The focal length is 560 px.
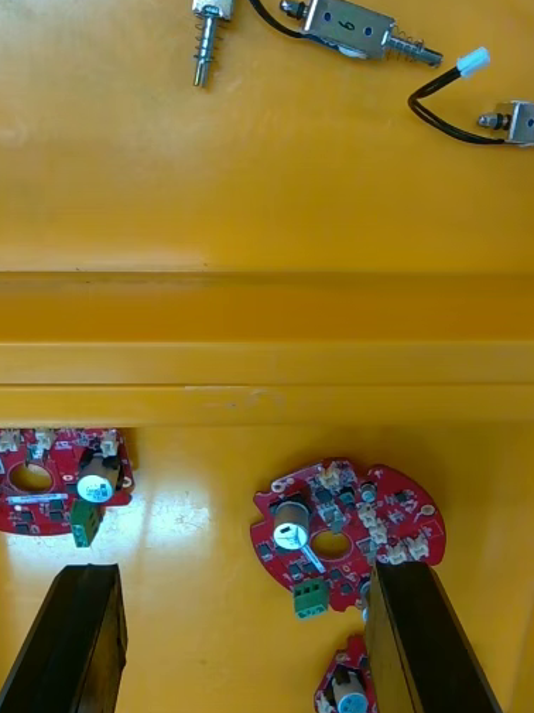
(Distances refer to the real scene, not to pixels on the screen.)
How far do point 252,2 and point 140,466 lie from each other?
19.7 centimetres

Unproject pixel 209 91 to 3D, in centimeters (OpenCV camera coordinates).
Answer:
(-2.1, -9.9, 20.0)

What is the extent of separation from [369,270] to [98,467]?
141 mm

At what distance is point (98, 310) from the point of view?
0.19 m

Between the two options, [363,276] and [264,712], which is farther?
[264,712]

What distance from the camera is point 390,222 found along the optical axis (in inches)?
8.80

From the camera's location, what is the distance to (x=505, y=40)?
198mm

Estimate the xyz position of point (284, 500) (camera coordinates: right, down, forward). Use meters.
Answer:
(0.008, 0.066, 0.263)

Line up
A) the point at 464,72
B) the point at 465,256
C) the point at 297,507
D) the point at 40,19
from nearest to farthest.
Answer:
the point at 464,72, the point at 40,19, the point at 465,256, the point at 297,507

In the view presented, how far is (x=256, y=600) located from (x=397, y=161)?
22.5cm

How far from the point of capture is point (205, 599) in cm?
29.4

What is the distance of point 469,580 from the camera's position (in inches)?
11.72

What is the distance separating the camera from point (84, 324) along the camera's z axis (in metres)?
0.18

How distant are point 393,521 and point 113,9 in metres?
0.24

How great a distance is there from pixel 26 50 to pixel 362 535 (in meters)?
0.25

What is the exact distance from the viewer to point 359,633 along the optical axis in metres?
0.30

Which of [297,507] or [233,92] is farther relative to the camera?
[297,507]

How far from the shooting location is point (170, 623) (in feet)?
0.98

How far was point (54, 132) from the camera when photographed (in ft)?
0.67

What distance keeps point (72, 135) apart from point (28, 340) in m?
0.09

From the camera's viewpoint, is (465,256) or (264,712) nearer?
(465,256)

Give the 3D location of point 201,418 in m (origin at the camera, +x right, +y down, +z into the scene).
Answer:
(-0.021, 0.020, 0.181)

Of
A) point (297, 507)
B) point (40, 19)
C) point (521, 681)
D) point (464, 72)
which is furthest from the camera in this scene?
point (521, 681)
